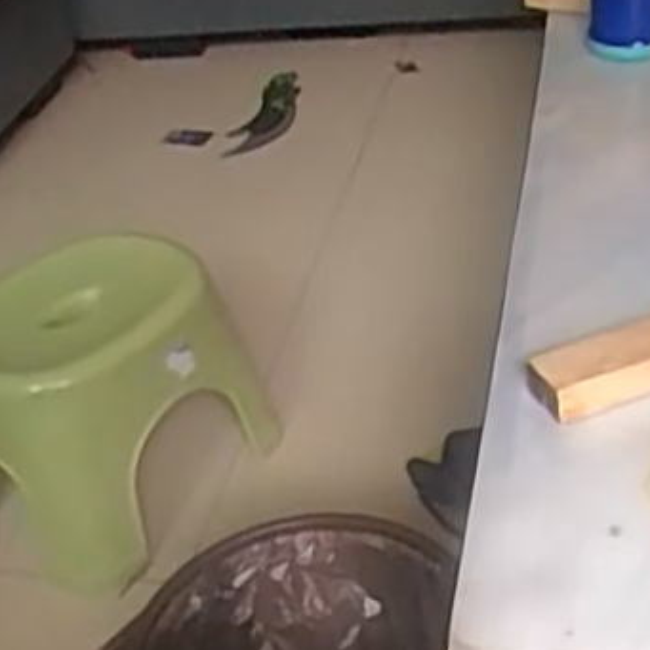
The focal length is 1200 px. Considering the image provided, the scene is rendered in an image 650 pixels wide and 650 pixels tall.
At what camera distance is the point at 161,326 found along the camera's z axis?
120.3 cm

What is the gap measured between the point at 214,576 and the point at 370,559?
0.113 meters

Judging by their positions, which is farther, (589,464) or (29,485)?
(29,485)

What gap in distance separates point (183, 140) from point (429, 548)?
1330 millimetres

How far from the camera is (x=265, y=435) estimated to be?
1.313 m

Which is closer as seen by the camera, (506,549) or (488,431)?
(506,549)

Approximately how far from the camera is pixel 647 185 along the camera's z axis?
0.998 m

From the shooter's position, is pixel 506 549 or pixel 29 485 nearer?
pixel 506 549

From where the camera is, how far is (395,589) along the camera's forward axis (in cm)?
86.8

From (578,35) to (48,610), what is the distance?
79.1 cm

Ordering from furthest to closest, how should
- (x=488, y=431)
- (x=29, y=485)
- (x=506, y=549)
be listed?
1. (x=29, y=485)
2. (x=488, y=431)
3. (x=506, y=549)

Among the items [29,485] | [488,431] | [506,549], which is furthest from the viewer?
[29,485]

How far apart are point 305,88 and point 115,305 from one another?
98.3 cm

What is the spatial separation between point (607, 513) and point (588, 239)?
0.352m

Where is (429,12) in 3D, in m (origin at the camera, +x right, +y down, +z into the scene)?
(0.225, -0.667, 2.580)

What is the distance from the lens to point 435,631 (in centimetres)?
86.8

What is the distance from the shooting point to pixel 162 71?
89.76 inches

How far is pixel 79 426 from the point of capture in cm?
121.1

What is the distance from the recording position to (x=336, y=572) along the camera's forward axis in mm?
872

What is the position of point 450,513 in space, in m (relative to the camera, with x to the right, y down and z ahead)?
(0.130, 0.194, 1.224)

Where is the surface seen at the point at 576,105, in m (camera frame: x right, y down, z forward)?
(0.251, -0.218, 1.194)

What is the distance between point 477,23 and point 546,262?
1479 millimetres

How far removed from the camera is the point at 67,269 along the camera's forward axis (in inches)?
50.13
